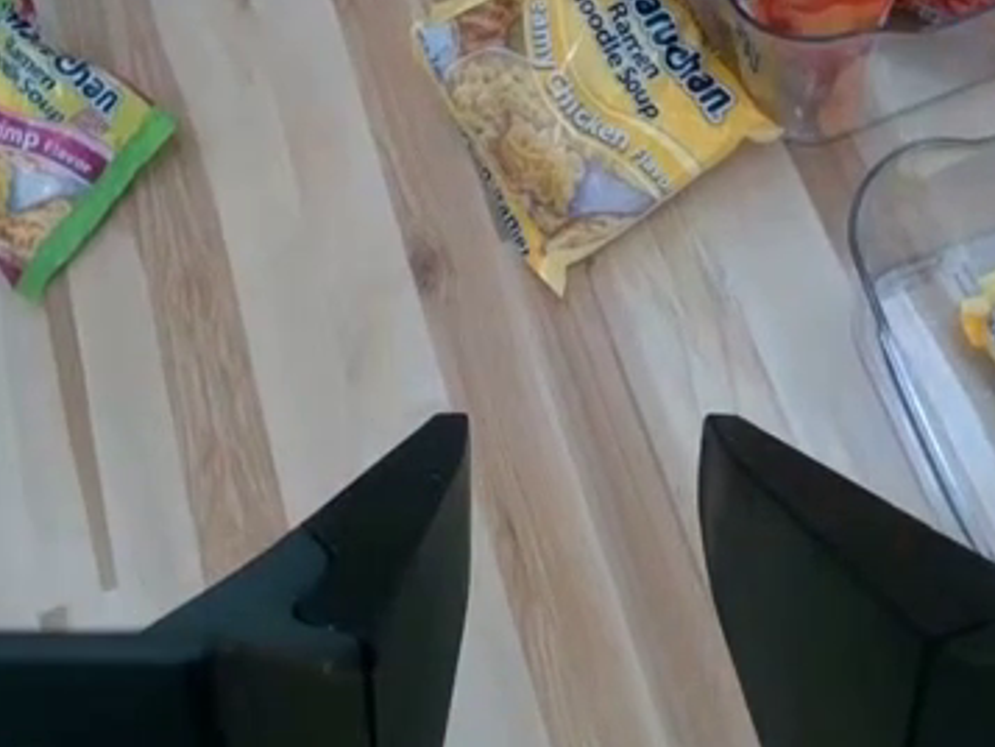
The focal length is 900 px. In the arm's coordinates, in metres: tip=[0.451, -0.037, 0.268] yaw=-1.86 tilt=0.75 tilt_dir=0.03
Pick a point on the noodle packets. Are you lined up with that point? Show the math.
Noodle packets: at (595, 79)
Going straight down, the gripper lands at: (713, 571)
Error right in the picture: about -0.030 m
Error up in the picture: about 0.193 m
Picture right, in the arm's axes = (cos(yaw), sin(yaw)) = (cos(-1.86), sin(-1.86)) = (-0.285, -0.958)
Picture up, in the arm's axes = (-sin(yaw), cos(yaw)) = (0.958, -0.285)
Move = error right * picture right + error up * picture up = -0.030 * (-0.285, -0.958) + 0.193 * (0.958, -0.285) = (0.193, -0.026) m
Goal = tip + move = (0.451, -0.037) + (0.193, -0.026) = (0.644, -0.063) m
Distance to move = sqrt(0.193^2 + (-0.026)^2) = 0.195 m
Lined up (within 0.02 m)? 0.195 >= 0.02, so no
